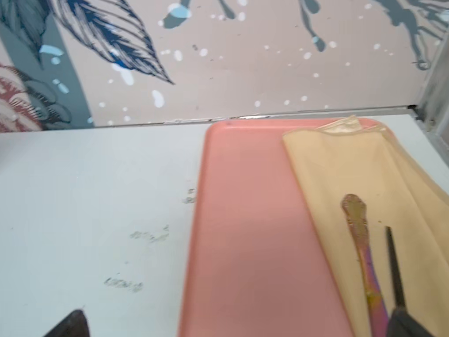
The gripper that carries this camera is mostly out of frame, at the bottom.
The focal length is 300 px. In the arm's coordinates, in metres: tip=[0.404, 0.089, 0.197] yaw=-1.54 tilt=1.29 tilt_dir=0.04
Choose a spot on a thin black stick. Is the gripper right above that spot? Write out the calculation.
Thin black stick: pixel (393, 265)
Where the gripper would land: below the image
Offset right in the image ~ 0.151 m
Offset up in the image ~ 0.113 m
Image right, in the arm's axes = (cos(yaw), sin(yaw)) = (cos(-1.54), sin(-1.54)) = (0.031, -1.000)
Image up, in the arm's axes = (-sin(yaw), cos(yaw)) = (1.000, 0.031)
Move = offset right * image right + offset up * image up = 0.151 * (0.031, -1.000) + 0.113 * (1.000, 0.031) = (0.118, -0.147) m
Goal = tip + move = (0.404, 0.089) + (0.118, -0.147) = (0.522, -0.058) m
Length of the move = sqrt(0.118**2 + (-0.147)**2) = 0.189 m
Lined up (within 0.02 m)? 0.189 >= 0.02, so no
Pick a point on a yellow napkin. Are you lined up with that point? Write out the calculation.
Yellow napkin: pixel (366, 178)
Where the gripper would land: below the image
Offset right in the image ~ 0.156 m
Offset up in the image ~ 0.222 m
Image right, in the arm's axes = (cos(yaw), sin(yaw)) = (cos(-1.54), sin(-1.54)) = (0.031, -1.000)
Image up, in the arm's axes = (-sin(yaw), cos(yaw)) = (1.000, 0.031)
Move = offset right * image right + offset up * image up = 0.156 * (0.031, -1.000) + 0.222 * (1.000, 0.031) = (0.227, -0.149) m
Goal = tip + move = (0.404, 0.089) + (0.227, -0.149) = (0.631, -0.060) m
Length of the move = sqrt(0.227**2 + (-0.149)**2) = 0.272 m
Lined up (within 0.02 m)? 0.272 >= 0.02, so no
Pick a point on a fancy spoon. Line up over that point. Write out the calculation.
Fancy spoon: pixel (355, 219)
Where the gripper would land: below the image
Offset right in the image ~ 0.127 m
Offset up in the image ~ 0.165 m
Image right, in the arm's axes = (cos(yaw), sin(yaw)) = (cos(-1.54), sin(-1.54)) = (0.031, -1.000)
Image up, in the arm's axes = (-sin(yaw), cos(yaw)) = (1.000, 0.031)
Move = offset right * image right + offset up * image up = 0.127 * (0.031, -1.000) + 0.165 * (1.000, 0.031) = (0.169, -0.122) m
Goal = tip + move = (0.404, 0.089) + (0.169, -0.122) = (0.573, -0.033) m
Length of the move = sqrt(0.169**2 + (-0.122)**2) = 0.208 m
Lined up before the move (within 0.02 m)? 0.208 >= 0.02, so no
